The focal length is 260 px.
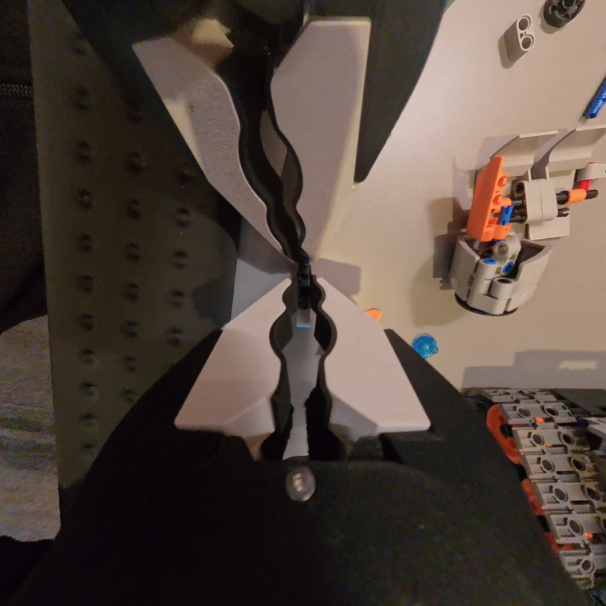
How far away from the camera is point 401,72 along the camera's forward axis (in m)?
0.061

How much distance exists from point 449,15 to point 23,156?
234mm

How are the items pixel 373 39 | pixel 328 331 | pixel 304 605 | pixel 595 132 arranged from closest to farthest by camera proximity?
pixel 304 605 < pixel 373 39 < pixel 328 331 < pixel 595 132

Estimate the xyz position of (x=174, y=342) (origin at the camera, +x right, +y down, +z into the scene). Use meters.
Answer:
(-0.072, 0.023, 0.146)

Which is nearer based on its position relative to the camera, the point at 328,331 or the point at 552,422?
the point at 328,331

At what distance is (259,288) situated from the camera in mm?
163

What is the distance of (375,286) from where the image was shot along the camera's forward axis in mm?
164

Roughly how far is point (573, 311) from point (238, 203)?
0.218 meters

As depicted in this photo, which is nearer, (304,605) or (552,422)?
(304,605)

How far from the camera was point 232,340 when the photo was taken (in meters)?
0.088

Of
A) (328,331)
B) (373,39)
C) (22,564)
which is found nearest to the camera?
(373,39)

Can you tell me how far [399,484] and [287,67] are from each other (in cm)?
9.7

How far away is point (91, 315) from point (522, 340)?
26.5cm

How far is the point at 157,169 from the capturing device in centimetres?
12.6

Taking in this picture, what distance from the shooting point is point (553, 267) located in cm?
16.4

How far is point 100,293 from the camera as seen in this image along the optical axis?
14.0 cm

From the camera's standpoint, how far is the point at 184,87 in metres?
0.076

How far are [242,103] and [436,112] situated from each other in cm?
11.9

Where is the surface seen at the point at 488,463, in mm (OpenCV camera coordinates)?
(40, 35, 57)

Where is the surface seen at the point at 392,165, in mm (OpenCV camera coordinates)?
(51, -78, 148)

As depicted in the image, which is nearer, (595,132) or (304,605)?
(304,605)

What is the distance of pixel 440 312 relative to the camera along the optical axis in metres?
0.169

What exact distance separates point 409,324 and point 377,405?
0.377ft
